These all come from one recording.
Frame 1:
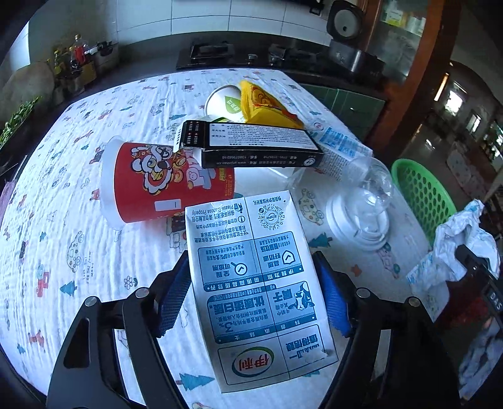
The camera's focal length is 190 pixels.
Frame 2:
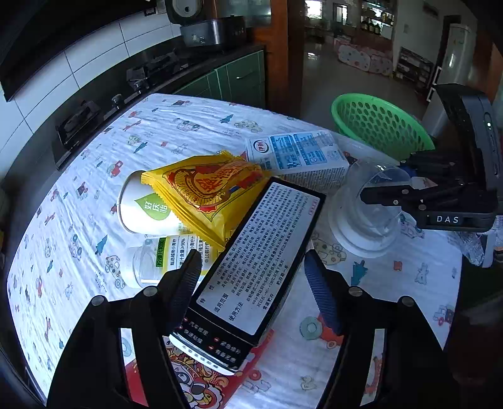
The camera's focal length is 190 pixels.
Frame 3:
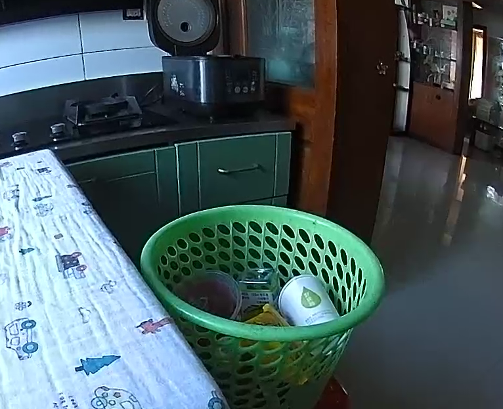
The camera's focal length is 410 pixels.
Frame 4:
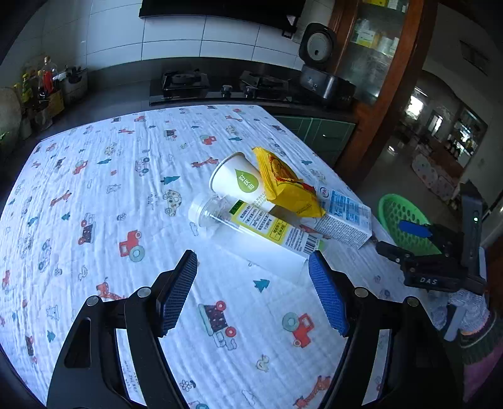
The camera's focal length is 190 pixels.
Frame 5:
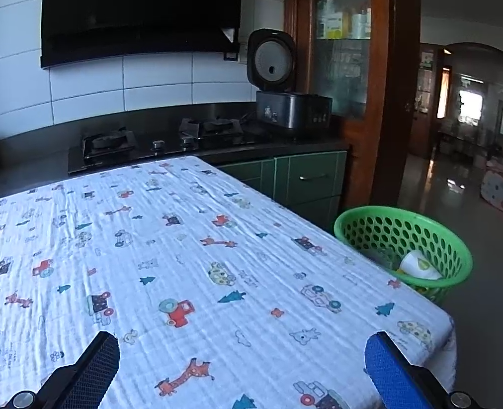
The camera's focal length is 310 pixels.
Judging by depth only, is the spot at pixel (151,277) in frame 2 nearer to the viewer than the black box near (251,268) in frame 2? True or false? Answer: false
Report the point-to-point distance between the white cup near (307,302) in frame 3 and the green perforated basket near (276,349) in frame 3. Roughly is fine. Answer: about 13 cm
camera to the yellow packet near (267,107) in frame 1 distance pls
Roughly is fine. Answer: about 18 cm
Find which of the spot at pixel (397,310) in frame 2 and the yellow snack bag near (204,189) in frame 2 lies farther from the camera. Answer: the yellow snack bag near (204,189) in frame 2
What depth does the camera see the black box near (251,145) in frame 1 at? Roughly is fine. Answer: about 15 cm
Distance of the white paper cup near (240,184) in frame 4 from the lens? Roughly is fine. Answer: about 23 cm
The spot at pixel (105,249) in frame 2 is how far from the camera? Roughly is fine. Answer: about 19 cm
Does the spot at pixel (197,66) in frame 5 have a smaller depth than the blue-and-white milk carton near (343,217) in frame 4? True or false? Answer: false
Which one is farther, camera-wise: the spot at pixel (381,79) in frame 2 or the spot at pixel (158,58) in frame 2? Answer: the spot at pixel (381,79) in frame 2
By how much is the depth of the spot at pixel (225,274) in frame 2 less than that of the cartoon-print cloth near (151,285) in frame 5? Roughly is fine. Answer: 23 cm
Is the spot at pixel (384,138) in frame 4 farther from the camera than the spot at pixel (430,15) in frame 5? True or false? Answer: false
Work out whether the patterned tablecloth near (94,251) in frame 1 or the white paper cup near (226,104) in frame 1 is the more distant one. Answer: the white paper cup
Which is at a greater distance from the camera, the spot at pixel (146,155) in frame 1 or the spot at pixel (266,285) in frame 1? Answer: the spot at pixel (146,155) in frame 1
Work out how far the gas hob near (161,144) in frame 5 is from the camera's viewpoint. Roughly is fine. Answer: about 100 cm
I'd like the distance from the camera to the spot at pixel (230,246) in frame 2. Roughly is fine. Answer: about 11 cm
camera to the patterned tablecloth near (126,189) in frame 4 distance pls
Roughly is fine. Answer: about 26 cm
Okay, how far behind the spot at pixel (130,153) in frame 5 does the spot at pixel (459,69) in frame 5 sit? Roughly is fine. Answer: about 319 cm
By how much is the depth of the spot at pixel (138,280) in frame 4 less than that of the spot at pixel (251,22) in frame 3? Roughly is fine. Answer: 124 cm
